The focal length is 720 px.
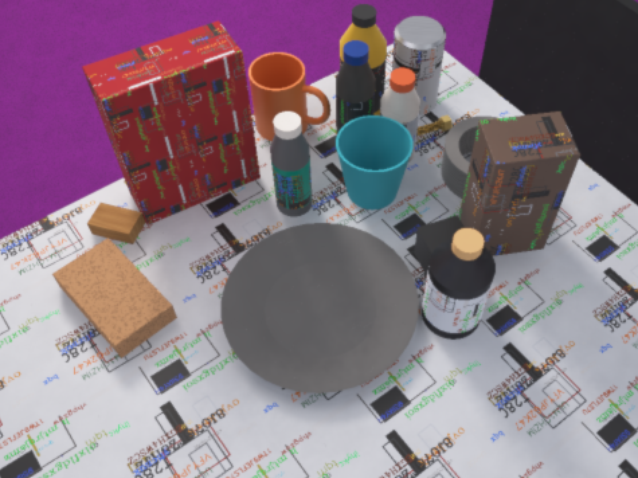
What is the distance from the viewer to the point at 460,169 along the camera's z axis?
0.877 meters

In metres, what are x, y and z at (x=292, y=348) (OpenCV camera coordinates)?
(-0.029, 0.120, 0.790)

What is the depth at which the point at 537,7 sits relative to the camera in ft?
3.657

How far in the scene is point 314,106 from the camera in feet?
3.331

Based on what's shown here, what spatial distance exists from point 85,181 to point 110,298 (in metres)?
1.096

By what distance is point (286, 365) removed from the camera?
30.32 inches

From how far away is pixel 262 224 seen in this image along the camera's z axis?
0.896 m

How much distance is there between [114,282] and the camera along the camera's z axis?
81.8 cm

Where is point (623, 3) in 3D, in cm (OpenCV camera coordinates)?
(42.1, -32.6, 97.8)

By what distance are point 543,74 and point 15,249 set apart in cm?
83.6

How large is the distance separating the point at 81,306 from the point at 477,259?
42.8 cm

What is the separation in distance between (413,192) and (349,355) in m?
0.247

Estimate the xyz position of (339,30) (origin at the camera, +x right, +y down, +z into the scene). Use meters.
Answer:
(0.061, -0.617, 2.150)

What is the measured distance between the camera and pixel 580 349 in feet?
2.564

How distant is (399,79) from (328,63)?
1252mm

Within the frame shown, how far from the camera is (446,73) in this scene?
1.051 metres

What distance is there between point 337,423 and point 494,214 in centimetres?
28.3

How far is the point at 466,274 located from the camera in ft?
2.326
